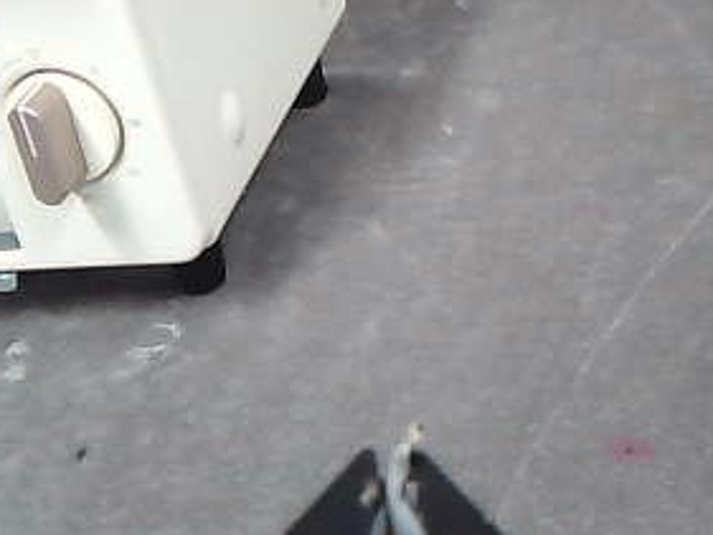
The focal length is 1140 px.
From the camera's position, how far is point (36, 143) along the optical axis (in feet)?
1.074

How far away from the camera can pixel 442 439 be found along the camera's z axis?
31.4 cm

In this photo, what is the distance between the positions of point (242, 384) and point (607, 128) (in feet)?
0.605

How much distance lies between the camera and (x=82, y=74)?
0.332 metres

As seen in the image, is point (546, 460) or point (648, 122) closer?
point (546, 460)

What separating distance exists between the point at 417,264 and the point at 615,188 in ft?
0.257

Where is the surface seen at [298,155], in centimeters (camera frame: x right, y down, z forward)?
(-2.4, -4.6, 47.4)

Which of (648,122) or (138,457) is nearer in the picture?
(138,457)

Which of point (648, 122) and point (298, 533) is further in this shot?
point (648, 122)

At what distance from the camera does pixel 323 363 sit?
35.3 centimetres

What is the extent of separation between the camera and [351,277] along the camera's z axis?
390 millimetres

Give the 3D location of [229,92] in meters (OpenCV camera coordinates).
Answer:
(-0.043, -0.059, 0.385)

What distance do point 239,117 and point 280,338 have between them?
7.9 centimetres

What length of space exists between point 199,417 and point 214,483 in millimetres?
30

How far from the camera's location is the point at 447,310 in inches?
14.31

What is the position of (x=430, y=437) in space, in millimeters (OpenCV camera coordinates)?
(20, 47, 316)

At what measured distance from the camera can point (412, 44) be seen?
54.9 cm

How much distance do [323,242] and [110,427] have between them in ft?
0.351

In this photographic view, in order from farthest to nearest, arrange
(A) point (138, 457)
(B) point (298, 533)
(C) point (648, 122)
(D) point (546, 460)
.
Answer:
(C) point (648, 122)
(A) point (138, 457)
(D) point (546, 460)
(B) point (298, 533)

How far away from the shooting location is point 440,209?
0.417 metres

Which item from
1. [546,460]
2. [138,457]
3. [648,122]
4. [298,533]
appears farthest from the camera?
[648,122]

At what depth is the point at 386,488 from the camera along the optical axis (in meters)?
0.117

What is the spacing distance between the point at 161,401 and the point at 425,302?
8.9cm
